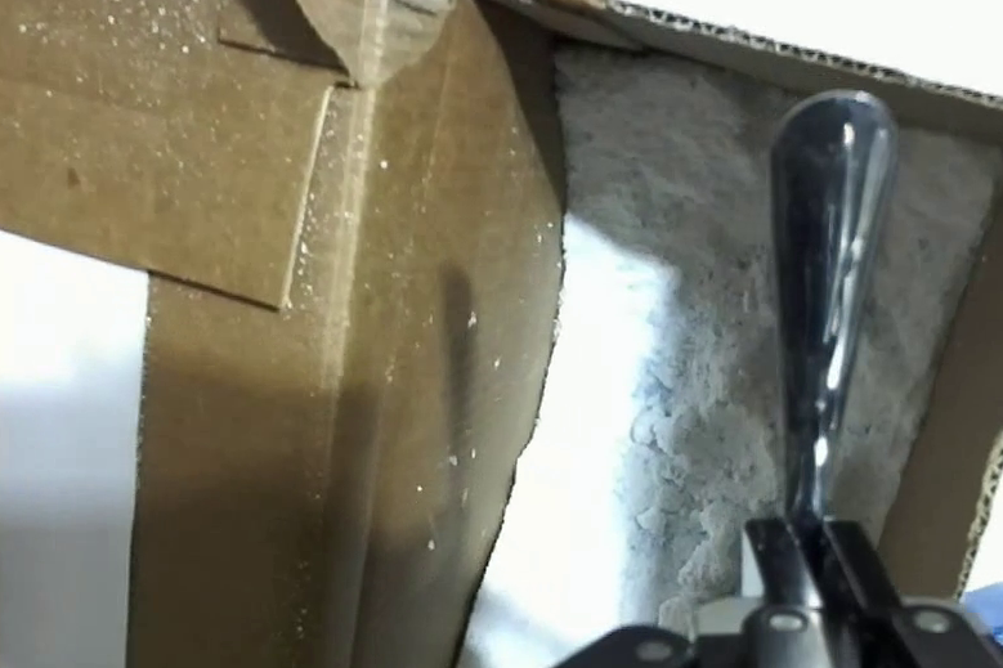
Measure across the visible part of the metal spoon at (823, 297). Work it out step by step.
Physical span ≈ 6.9 cm
Edges: (811, 517), (836, 90)
Apparent span = sqrt((836 - 811)^2 + (517 - 90)^2) = 428 px
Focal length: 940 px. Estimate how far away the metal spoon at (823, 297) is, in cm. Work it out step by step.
Depth = focal length * physical span / apparent span = 940 * 6.9 / 428 = 15.2 cm
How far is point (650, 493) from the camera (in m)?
0.42
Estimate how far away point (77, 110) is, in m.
0.21
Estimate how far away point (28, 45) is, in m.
0.21
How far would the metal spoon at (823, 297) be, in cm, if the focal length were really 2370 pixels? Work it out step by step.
Depth = focal length * physical span / apparent span = 2370 * 6.9 / 428 = 38.2 cm
